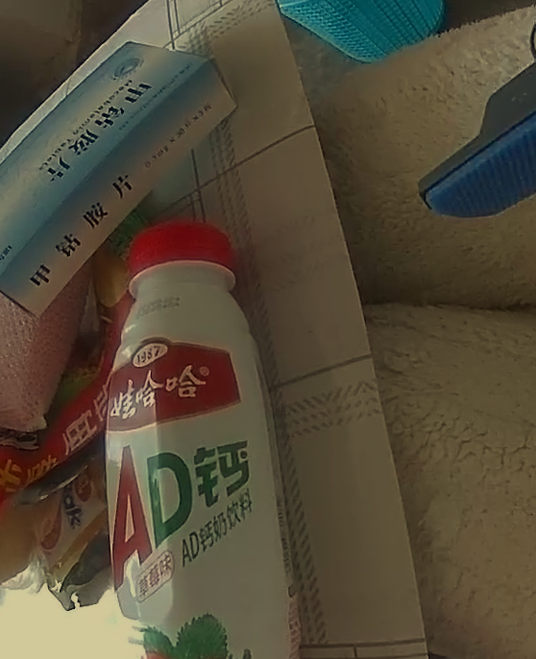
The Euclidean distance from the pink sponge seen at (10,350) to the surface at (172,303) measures 9.4 centimeters.
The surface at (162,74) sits 24.0 centimeters from the camera.
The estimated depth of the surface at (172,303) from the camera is 20.3 centimeters.
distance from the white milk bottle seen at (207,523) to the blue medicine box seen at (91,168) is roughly 14.5 centimeters
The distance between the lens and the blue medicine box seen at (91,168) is 22.5 centimeters.
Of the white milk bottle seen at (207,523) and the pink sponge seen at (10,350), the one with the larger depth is the pink sponge.
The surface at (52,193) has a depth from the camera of 22.6 centimeters.
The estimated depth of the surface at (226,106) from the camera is 25.4 centimeters.
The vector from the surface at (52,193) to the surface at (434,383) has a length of 16.9 centimeters.
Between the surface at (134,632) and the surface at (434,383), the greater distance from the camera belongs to the surface at (434,383).
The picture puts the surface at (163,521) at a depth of 17.3 centimeters.
